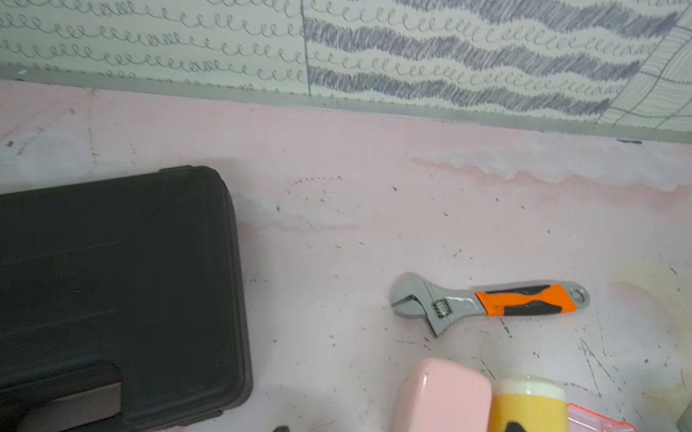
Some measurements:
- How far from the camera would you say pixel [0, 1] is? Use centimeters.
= 44
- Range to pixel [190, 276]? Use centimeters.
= 28
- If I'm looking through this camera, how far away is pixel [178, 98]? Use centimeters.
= 46
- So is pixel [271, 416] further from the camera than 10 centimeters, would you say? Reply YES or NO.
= YES
